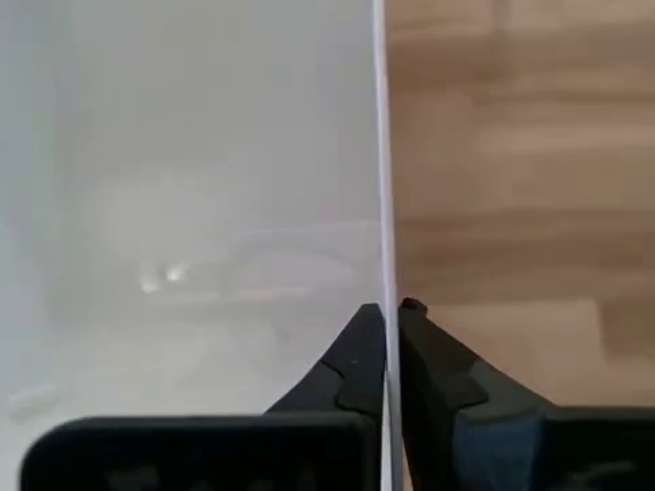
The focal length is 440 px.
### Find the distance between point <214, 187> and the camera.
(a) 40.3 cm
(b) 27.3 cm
b

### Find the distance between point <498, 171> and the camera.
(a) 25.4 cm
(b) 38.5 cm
a

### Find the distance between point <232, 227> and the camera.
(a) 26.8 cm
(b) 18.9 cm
a

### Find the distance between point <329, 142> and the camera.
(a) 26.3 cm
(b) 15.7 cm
a

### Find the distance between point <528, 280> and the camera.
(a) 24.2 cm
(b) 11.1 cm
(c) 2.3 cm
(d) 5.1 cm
a

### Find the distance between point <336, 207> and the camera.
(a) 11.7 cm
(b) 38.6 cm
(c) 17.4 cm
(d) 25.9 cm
d

